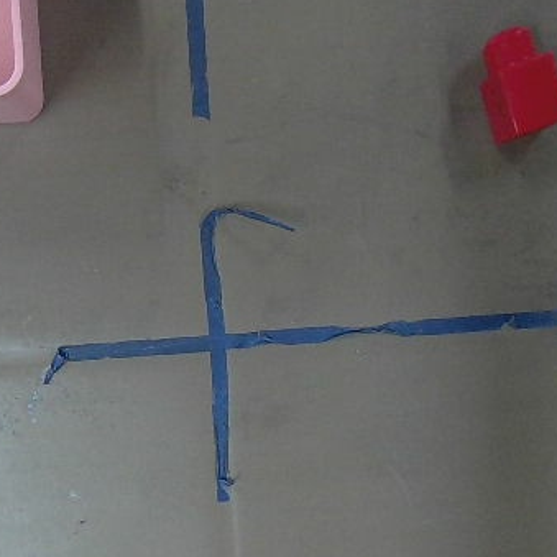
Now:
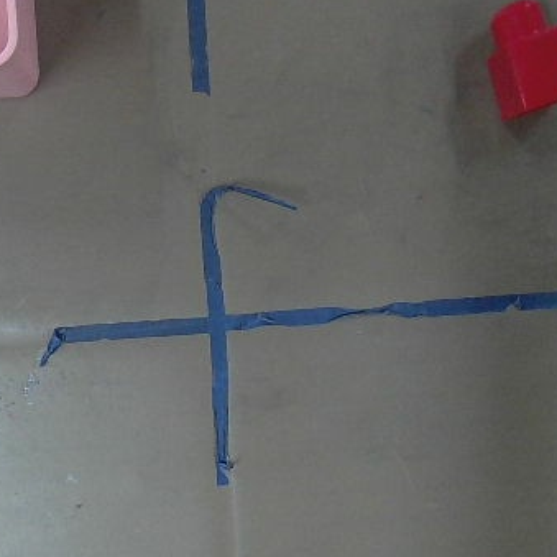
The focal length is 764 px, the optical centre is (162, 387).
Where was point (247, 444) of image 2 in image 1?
[247, 461]
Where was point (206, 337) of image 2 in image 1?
[206, 356]
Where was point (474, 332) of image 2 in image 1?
[469, 350]
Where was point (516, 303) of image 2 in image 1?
[511, 321]
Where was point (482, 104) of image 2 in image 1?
[475, 128]
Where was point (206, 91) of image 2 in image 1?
[206, 116]
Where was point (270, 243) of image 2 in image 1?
[269, 264]
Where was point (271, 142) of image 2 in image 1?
[270, 165]
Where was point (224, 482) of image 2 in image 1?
[224, 498]
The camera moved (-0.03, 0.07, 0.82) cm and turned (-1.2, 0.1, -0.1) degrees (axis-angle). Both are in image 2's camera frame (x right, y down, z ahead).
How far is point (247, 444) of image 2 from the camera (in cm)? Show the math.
In image 1: (247, 461)
Lens distortion: small
Corrected for the turn = (247, 461) rotated by (1.2, -0.1, 0.1) degrees = (245, 445)
Shift in x = 245 - 247 = -2 px, too small to triangulate
Depth by eye ≈ 47.7 cm
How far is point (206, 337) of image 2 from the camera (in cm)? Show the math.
In image 1: (206, 356)
Lens distortion: small
Corrected for the turn = (206, 356) rotated by (1.2, -0.1, 0.1) degrees = (205, 340)
Shift in y = 340 - 337 = 3 px, too small to triangulate
Depth by eye ≈ 46.7 cm
